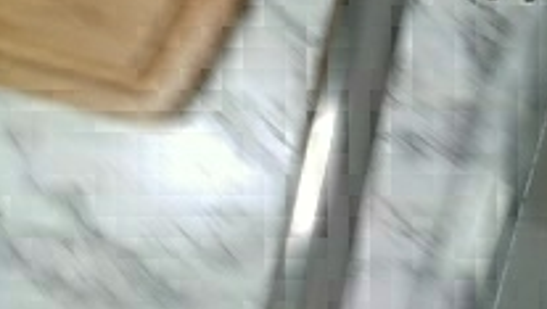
the point at (492, 130) depth from viewpoint: 14 in
the point at (492, 48) distance from the point at (11, 215): 9 in
the point at (469, 88) depth value: 15 in
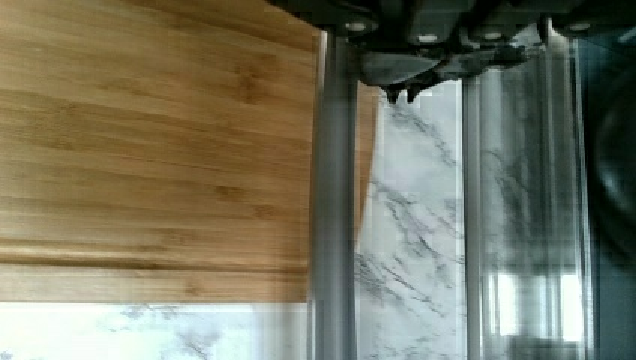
the point at (411, 227) depth from viewpoint: 11 in
the point at (581, 263) distance from the point at (411, 227): 4 in
the point at (75, 225) depth value: 8 in
